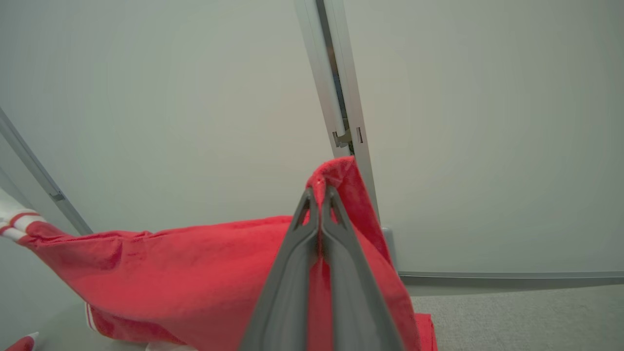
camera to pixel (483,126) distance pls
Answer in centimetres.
Looks like 45.6 centimetres.
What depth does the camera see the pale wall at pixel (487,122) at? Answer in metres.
Its depth is about 0.452 metres.
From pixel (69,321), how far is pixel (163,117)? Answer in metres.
The distance is about 0.454 metres.
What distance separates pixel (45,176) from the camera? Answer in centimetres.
It's roughly 77.2 centimetres from the lens.
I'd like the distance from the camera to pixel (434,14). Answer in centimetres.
Roughly 39.8 centimetres from the viewpoint.
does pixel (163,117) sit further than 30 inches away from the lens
Nope.
